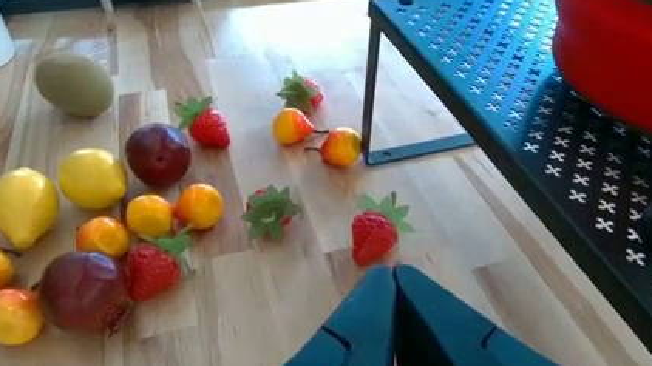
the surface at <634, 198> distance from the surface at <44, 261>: 35 centimetres
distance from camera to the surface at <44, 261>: 34 centimetres
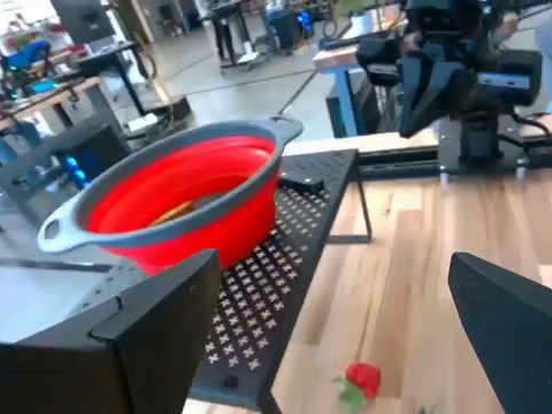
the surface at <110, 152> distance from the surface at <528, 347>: 364 centimetres
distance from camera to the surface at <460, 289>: 10 centimetres
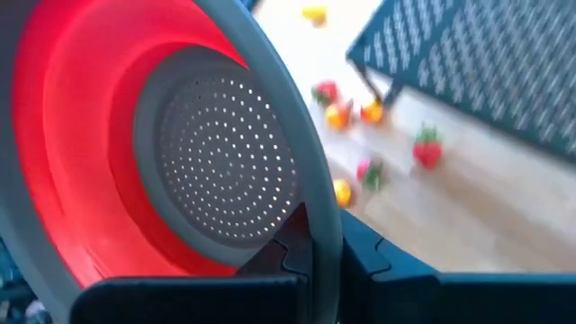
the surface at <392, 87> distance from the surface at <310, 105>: 13 centimetres
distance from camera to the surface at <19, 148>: 15 centimetres
